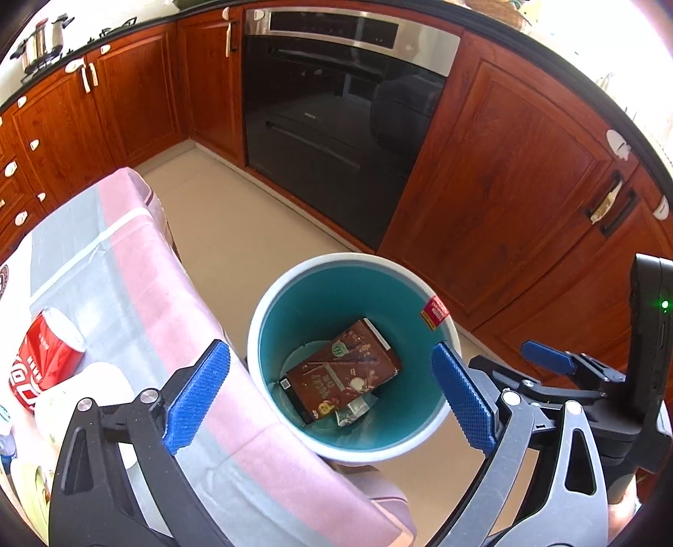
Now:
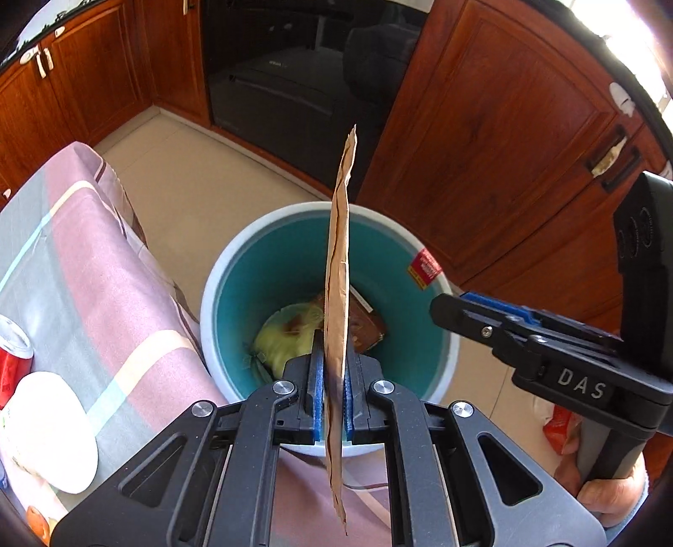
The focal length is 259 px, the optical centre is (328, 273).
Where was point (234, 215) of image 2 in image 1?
[263, 254]
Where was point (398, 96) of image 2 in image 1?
[419, 154]
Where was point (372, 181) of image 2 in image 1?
[394, 233]
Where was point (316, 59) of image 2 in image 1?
[347, 115]
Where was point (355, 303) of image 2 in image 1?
[375, 341]
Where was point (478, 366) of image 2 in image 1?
hidden
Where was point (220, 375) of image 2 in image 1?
[262, 387]
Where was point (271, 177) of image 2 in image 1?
[300, 222]
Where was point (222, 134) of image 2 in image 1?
[256, 176]
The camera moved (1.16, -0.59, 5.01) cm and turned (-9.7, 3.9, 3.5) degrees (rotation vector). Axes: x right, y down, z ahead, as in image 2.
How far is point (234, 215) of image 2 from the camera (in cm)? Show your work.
Same point in image 1: (263, 254)
Lens distortion: too large to triangulate
Estimated depth ≈ 73.6 cm
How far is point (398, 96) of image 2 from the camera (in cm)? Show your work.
Same point in image 1: (419, 154)
Lens distortion: too large to triangulate
Estimated depth ≈ 36.7 cm
